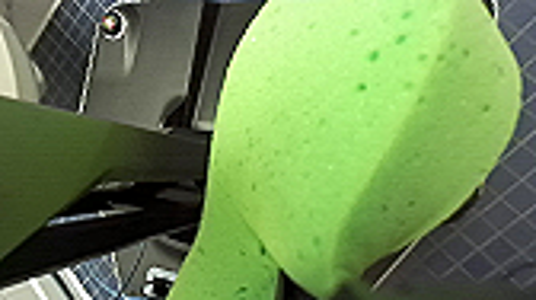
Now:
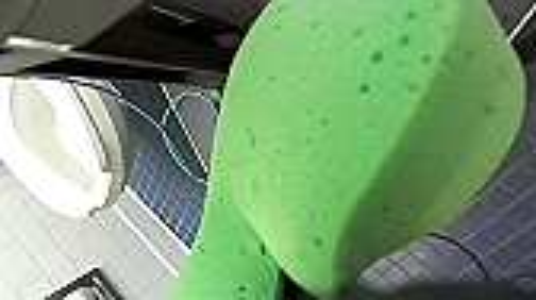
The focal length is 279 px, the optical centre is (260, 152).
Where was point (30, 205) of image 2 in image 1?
out of view
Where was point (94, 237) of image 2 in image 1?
out of view
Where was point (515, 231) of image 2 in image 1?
out of view
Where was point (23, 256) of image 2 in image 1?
out of view
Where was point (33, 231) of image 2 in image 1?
out of view
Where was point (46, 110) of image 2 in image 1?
out of view
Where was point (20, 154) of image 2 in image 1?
out of view
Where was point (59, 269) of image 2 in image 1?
out of view
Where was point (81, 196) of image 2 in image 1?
out of view
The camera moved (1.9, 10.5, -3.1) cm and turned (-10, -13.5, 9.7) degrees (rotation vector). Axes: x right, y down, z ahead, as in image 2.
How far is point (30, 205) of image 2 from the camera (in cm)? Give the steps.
In image 1: out of view, so can't triangulate
Depth ≈ 99.5 cm
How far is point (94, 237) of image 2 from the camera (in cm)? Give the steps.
In image 1: out of view, so can't triangulate
Depth ≈ 99.2 cm
